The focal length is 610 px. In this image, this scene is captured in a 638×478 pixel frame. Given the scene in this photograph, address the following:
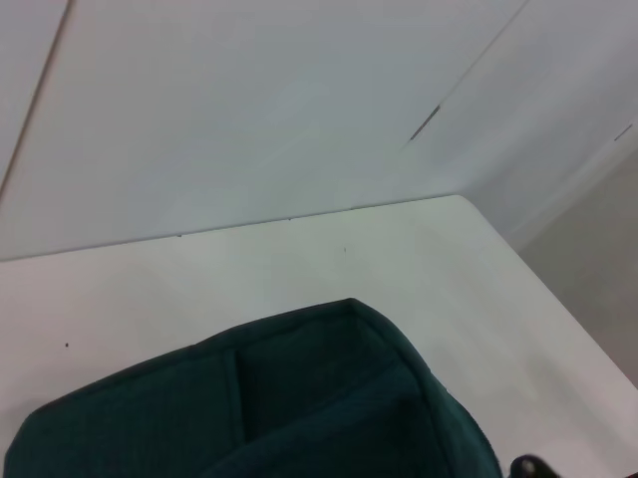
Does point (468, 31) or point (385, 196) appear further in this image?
point (385, 196)

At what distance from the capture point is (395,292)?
1.983ft

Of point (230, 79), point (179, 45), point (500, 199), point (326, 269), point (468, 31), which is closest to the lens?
point (179, 45)

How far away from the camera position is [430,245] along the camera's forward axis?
70.7 centimetres

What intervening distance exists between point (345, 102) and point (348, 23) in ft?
0.278

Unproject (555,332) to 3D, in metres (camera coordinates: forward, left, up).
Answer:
(0.734, -0.291, -0.109)

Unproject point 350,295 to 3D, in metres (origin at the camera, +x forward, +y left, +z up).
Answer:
(0.561, -0.035, -0.050)

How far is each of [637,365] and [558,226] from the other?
38.6 centimetres

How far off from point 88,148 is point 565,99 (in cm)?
63.0

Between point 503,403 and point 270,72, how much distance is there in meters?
0.391

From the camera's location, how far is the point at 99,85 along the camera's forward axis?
1.021ft

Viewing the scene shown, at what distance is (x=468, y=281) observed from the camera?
2.298 ft

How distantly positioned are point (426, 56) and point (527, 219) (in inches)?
35.85

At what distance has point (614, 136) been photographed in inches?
44.37

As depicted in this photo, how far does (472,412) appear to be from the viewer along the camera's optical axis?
0.547 meters

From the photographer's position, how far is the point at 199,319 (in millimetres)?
443

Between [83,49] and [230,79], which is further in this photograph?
[230,79]

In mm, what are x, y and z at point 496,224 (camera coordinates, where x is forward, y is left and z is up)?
(1162, -351, 33)

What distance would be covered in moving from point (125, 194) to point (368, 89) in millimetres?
199

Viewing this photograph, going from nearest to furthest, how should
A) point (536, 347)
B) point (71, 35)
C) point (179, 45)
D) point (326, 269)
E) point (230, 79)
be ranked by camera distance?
point (71, 35) → point (179, 45) → point (230, 79) → point (326, 269) → point (536, 347)

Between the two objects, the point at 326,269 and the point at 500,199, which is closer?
the point at 326,269

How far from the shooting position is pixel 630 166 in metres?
1.389

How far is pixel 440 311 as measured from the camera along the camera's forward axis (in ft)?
2.060
